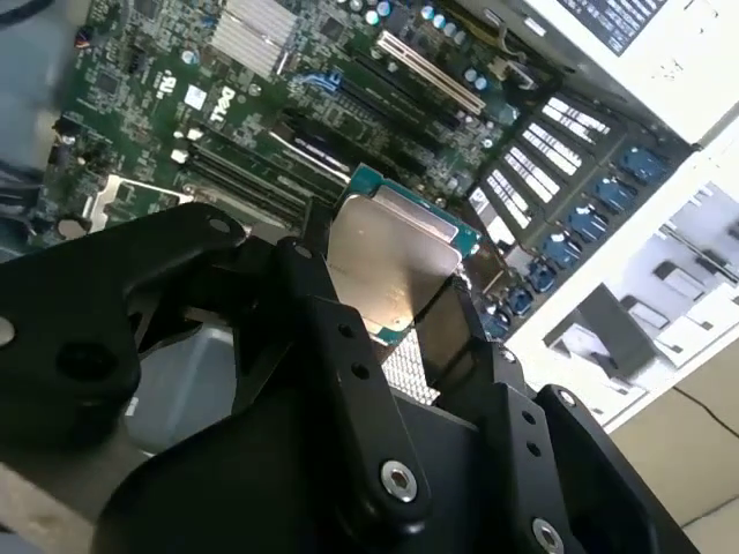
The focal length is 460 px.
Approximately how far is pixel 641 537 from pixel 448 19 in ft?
0.996

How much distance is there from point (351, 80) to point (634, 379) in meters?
0.294

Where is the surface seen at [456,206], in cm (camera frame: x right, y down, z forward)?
(7.2, -5.8, 37.5)

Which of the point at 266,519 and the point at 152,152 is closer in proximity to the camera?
the point at 266,519

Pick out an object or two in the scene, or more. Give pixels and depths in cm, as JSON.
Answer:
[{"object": "cpu", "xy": [387, 260], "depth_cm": 14.7}]

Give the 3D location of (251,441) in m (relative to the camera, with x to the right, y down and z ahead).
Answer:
(-0.017, 0.024, 0.067)

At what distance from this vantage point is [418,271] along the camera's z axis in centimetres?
14.9

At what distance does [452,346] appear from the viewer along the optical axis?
13.5 centimetres

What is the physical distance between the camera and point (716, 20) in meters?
0.175

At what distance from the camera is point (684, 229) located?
421mm

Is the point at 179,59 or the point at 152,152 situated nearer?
the point at 179,59

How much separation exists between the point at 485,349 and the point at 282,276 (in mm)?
57

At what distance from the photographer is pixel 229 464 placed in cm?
6.2

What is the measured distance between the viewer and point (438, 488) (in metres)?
0.072

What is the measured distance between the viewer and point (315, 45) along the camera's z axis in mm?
305

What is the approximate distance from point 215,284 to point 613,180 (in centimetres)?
22.6

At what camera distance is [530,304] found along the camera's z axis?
0.281m

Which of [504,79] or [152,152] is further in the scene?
[152,152]
